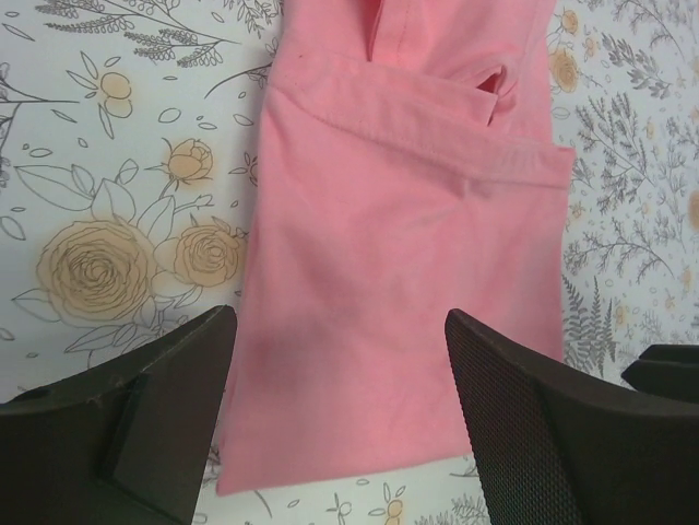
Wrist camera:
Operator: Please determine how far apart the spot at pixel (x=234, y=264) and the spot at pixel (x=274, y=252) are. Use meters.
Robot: 0.022 m
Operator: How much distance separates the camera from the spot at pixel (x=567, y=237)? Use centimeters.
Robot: 30.3 cm
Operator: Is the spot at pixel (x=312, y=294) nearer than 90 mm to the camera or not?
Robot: No
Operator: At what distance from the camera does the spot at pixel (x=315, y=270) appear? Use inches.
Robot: 7.4 in
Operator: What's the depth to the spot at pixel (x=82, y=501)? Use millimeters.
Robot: 68 mm
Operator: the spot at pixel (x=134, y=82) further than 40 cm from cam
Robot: No
